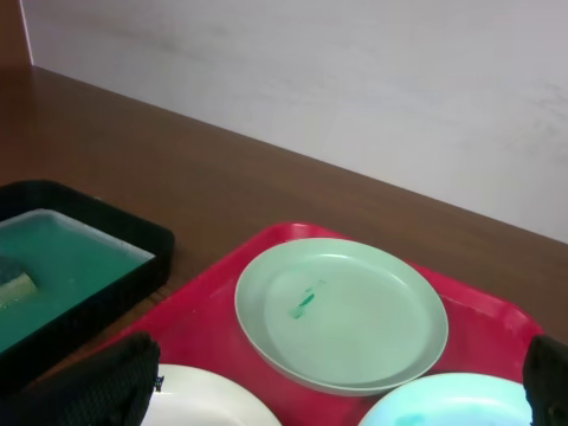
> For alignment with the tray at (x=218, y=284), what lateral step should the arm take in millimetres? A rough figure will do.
113 millimetres to the left
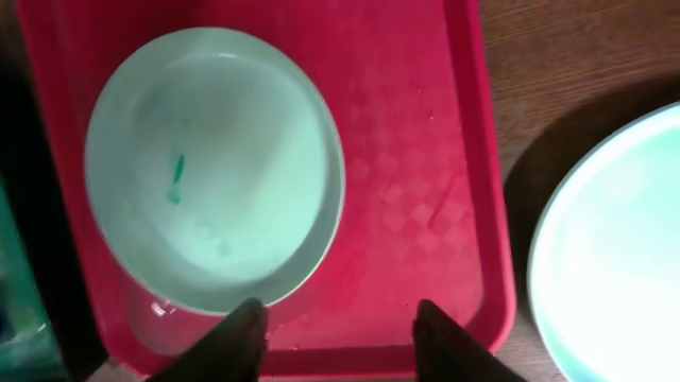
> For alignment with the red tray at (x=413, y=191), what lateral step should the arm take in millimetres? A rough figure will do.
47 millimetres to the right
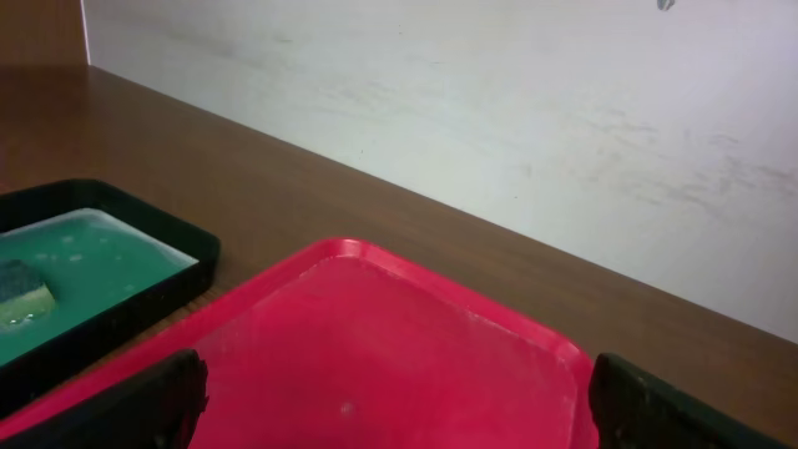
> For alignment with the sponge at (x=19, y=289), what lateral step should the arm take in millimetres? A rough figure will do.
275 millimetres to the left
